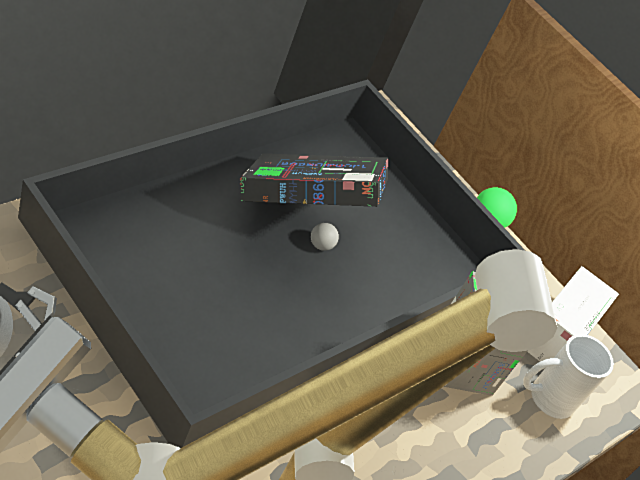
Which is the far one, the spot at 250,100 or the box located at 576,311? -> spot at 250,100
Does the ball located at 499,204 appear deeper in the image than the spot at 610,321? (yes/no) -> no
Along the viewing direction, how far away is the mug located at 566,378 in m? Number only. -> 1.38
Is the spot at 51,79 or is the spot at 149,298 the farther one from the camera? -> spot at 51,79
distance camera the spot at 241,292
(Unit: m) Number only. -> 1.40
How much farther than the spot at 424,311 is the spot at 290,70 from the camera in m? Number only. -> 1.68
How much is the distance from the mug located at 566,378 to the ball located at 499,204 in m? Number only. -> 0.32
